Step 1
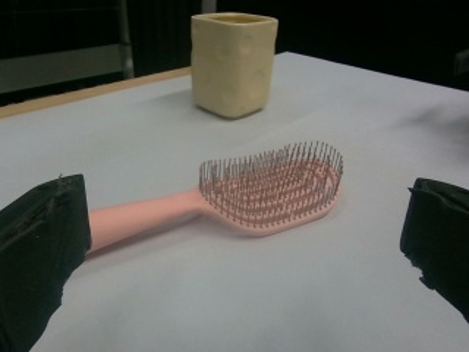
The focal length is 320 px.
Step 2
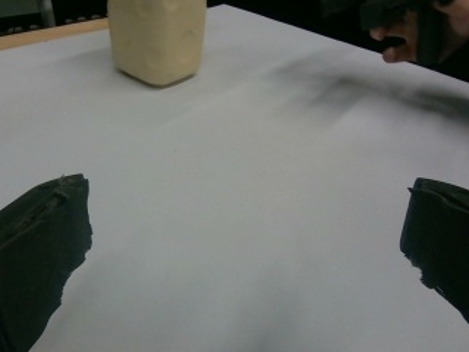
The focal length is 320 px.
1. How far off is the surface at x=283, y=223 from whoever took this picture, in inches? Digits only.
8.8
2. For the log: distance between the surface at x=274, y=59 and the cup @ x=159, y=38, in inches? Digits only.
8.2
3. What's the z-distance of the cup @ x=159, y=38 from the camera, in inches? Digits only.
12.0
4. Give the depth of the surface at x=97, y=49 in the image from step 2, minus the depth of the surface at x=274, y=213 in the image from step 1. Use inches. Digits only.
6.3
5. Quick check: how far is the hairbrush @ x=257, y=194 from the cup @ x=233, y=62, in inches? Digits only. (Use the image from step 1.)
6.9
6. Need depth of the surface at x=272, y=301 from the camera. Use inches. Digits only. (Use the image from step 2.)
7.0
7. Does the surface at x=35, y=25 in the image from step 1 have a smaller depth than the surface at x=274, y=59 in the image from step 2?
Nope.
